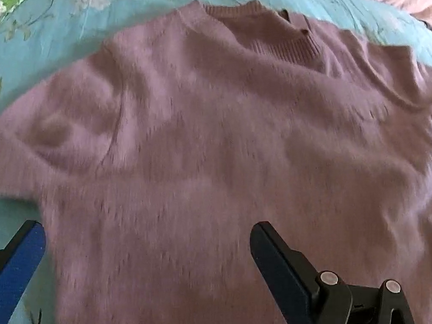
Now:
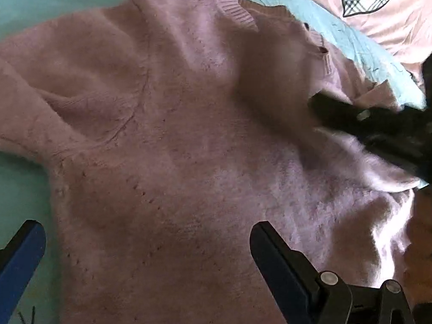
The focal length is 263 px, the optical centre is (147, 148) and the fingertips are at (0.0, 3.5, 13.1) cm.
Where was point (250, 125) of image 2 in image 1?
[228, 132]
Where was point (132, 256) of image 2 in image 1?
[108, 265]
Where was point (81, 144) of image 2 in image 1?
[63, 181]
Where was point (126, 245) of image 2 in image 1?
[103, 256]
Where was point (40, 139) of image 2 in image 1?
[30, 182]
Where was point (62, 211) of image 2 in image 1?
[49, 234]
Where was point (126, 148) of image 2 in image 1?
[104, 179]
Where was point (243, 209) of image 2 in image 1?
[215, 213]
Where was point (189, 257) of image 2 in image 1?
[158, 262]
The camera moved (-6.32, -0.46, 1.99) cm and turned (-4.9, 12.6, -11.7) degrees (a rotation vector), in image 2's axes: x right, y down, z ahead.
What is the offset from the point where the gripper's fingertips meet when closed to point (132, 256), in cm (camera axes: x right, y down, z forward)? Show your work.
Match in image 1: (108, 265)
Lens distortion: large, but it mostly cancels out here
With the camera's turn undone = (108, 265) rotated by (4.9, -12.6, 11.7) degrees = (26, 229)
Parallax in x = 26 − 132 = -106 px
Pixels from centre = 26 − 147 = -121 px
Depth = (focal length × move right − pixels from centre × move ahead) / parallax = (263 × (-6.32) − (-121) × 1.99) / (-106) = (-1662.16 − (-240.79)) / (-106) = -1421.37 / (-106) = 13.4 cm
Right of the camera ≈ -0.8 cm
Down from the camera ≈ 5.9 cm
Offset = (right, down, depth) − fingertips = (-0.8, 5.9, 13.4) − (0.0, 3.5, 13.1) = (-0.8, 2.4, 0.3) cm
Would the fingertips close on that exact spot? no
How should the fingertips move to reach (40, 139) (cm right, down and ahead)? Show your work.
Match in image 1: (30, 182)
Lens distortion: too large to triangulate
Depth by eye ≈ 13.1 cm
Right of the camera ≈ -5.7 cm
Down from the camera ≈ -0.5 cm
Offset = (right, down, depth) − fingertips = (-5.7, -0.5, 13.1) − (0.0, 3.5, 13.1) = (-5.7, -4.0, 0.0) cm
Would the fingertips close on that exact spot? no
